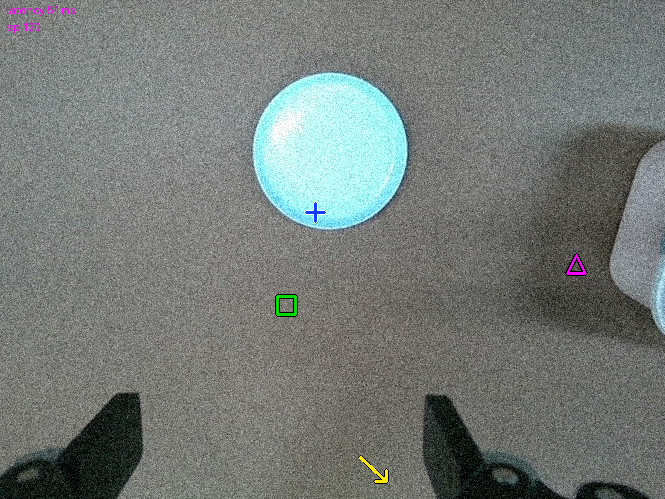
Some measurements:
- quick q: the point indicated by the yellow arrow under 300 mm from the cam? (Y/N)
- N.
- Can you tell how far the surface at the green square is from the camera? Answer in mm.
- About 634 mm from the camera.
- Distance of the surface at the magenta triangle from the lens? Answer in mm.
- About 613 mm from the camera.
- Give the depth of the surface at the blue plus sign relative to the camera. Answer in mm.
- 605 mm.
